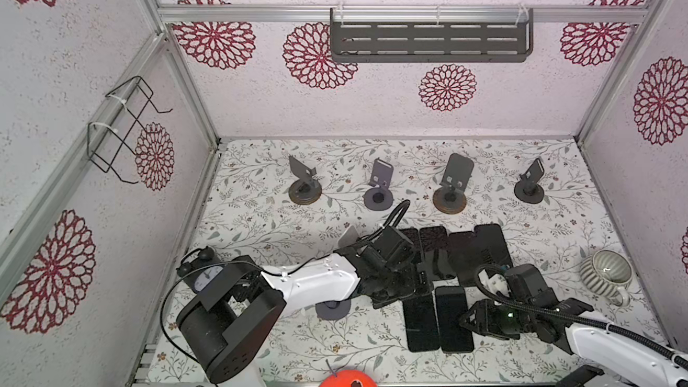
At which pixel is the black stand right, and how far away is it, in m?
(528, 190), 1.072 m
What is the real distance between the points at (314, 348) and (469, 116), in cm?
80.8
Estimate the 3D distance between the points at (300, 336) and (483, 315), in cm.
39.6
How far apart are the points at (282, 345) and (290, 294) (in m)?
0.417
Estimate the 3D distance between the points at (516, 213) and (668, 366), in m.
0.602
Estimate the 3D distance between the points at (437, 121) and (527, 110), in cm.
28.0
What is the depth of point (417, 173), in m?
1.151
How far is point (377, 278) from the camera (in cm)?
67.9
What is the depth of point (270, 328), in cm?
48.0
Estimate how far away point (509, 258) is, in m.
0.972
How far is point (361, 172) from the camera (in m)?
1.163
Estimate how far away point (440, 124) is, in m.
1.256
